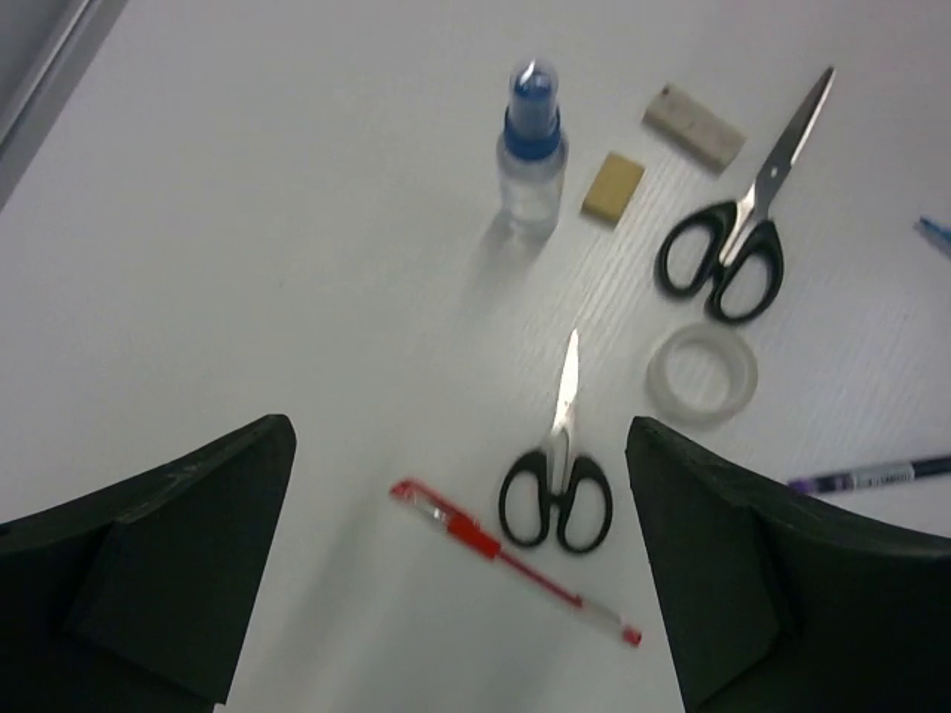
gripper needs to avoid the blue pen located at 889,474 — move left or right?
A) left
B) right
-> A
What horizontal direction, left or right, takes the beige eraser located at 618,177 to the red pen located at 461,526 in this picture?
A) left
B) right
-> A
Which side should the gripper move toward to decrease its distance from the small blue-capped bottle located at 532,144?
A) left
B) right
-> B
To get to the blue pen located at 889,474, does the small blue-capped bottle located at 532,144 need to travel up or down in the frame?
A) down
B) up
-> A
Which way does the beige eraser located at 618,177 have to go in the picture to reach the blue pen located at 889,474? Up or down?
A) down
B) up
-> A
